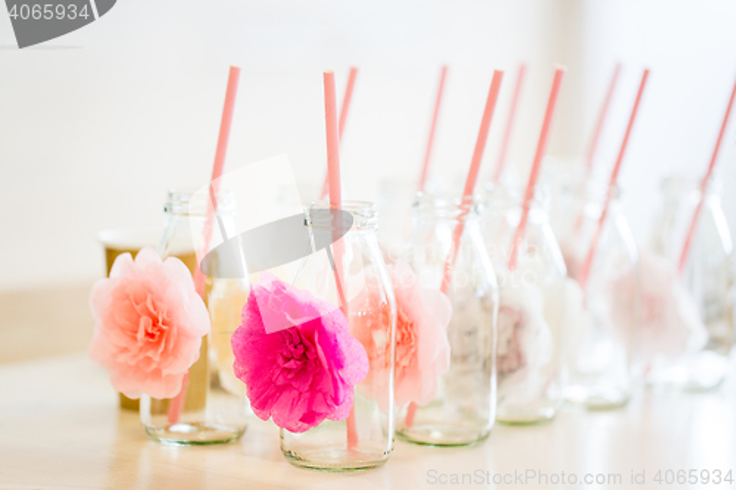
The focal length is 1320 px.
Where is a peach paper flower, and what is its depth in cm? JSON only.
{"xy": [409, 339], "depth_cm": 71.2}
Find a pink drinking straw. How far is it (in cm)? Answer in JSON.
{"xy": [336, 218], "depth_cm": 68.2}
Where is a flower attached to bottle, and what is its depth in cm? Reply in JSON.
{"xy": [296, 356], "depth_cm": 65.2}
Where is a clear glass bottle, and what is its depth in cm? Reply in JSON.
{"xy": [367, 328], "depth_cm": 68.6}
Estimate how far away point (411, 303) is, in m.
0.714
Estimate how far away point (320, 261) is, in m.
0.684
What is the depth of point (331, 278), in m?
0.683
